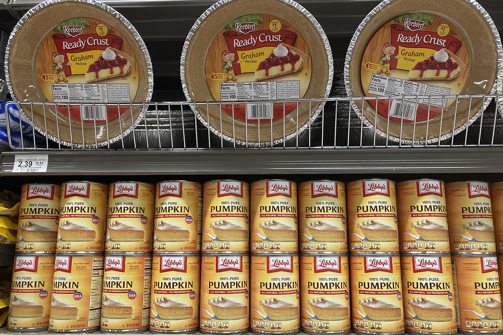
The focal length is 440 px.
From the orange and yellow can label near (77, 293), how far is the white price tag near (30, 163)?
210 mm

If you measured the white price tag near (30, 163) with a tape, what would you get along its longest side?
52 mm

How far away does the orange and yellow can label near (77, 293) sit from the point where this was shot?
674 mm

